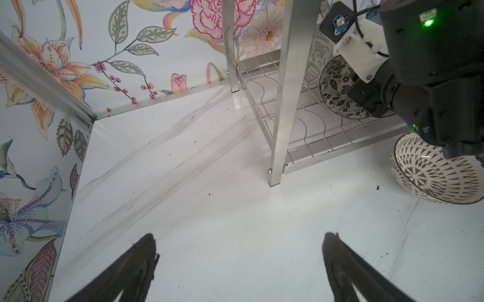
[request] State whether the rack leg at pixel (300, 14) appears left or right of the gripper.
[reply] Right
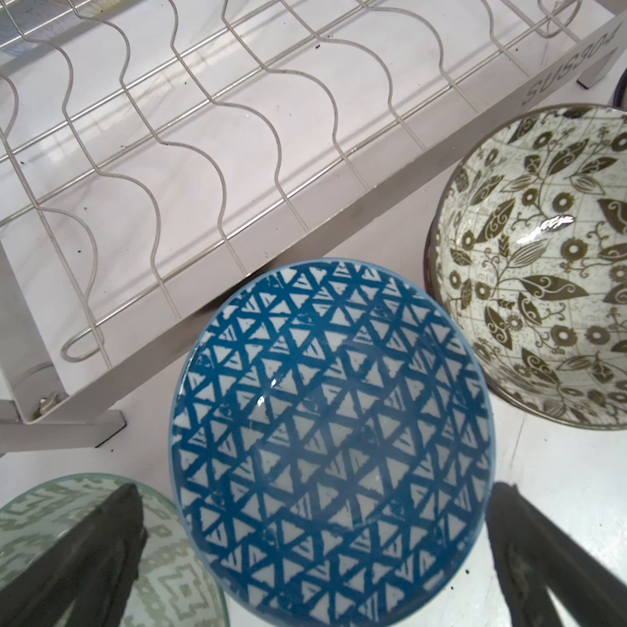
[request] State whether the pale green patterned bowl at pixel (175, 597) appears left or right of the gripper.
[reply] Left
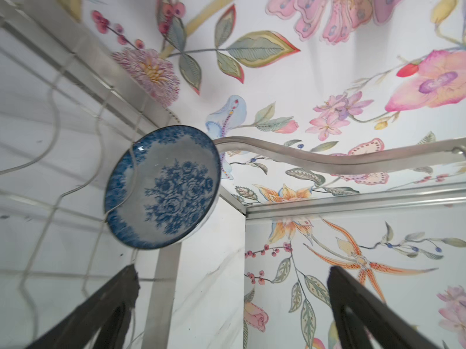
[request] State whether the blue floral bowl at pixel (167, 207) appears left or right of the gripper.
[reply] Left
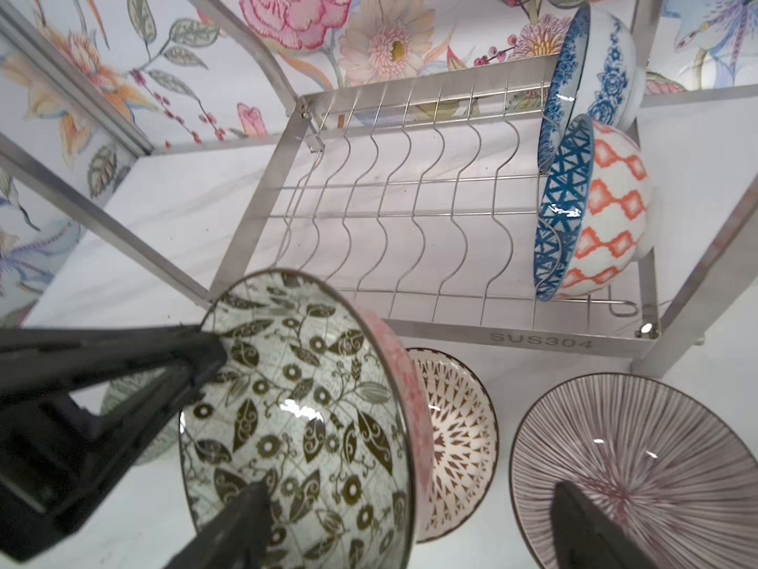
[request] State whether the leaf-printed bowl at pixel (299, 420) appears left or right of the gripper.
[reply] Left
